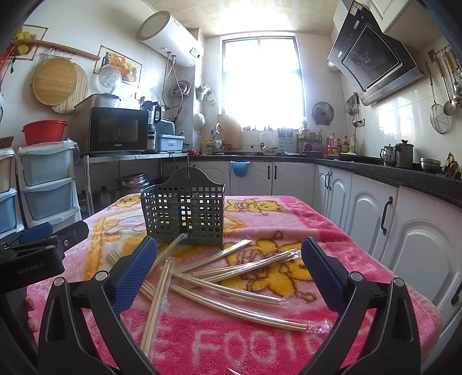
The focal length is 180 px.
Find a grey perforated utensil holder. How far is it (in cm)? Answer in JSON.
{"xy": [188, 203], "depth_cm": 33.8}
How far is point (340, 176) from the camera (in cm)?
89.4
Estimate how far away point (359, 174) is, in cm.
63.8
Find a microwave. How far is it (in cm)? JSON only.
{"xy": [98, 129], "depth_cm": 73.3}
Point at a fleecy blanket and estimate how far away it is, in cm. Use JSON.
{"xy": [198, 339], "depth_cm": 14.0}
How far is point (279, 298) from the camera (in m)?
0.20
